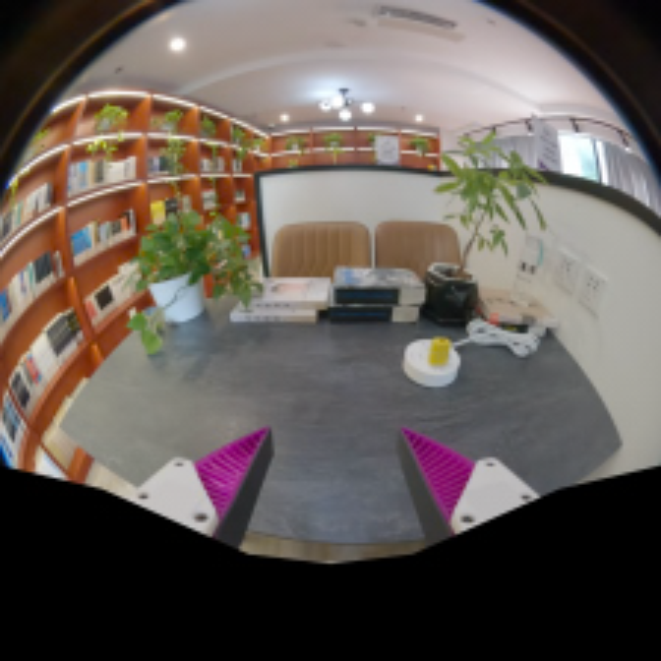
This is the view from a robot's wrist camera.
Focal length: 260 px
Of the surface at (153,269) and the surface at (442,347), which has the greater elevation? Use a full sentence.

Of the surface at (153,269) and the surface at (442,347), the surface at (153,269) is higher.

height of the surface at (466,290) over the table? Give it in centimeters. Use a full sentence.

Relative to the table, the height of the surface at (466,290) is 9.1 cm.

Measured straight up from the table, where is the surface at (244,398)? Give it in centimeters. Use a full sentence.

Relative to the table, the height of the surface at (244,398) is 0.0 cm.

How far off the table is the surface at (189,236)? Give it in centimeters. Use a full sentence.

Measured up from the table, the surface at (189,236) is at 22.1 cm.

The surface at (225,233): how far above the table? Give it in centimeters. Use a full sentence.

Relative to the table, the height of the surface at (225,233) is 20.6 cm.

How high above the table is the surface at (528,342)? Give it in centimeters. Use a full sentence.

Measured up from the table, the surface at (528,342) is at 3.6 cm.

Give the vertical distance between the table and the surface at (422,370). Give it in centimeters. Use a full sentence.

The surface at (422,370) is 2.9 cm above the table.

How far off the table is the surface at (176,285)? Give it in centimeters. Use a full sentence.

Relative to the table, the height of the surface at (176,285) is 11.1 cm.

